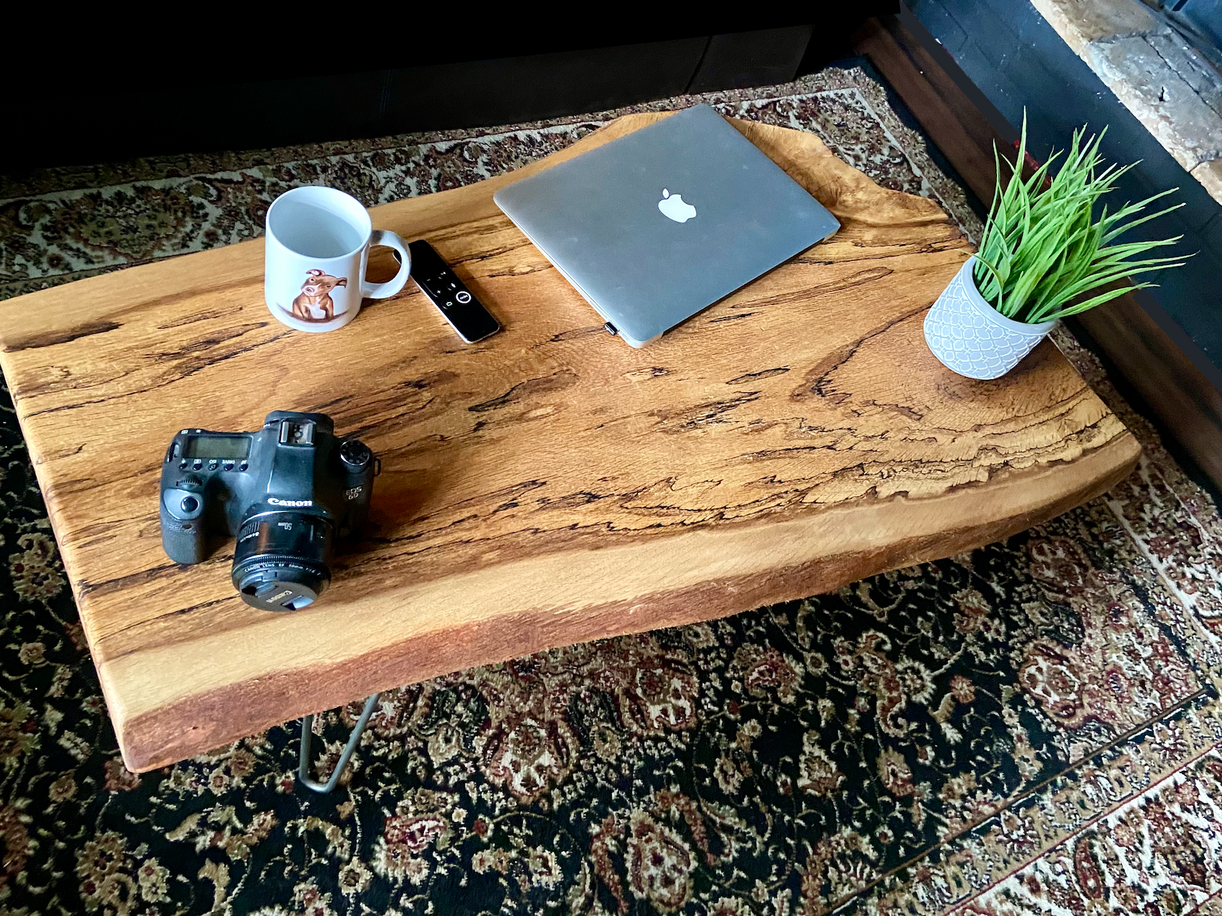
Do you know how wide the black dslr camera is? ~13.5cm
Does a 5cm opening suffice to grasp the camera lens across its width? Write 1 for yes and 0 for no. 0
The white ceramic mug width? ~10.9cm
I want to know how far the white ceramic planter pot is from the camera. ~93.3cm
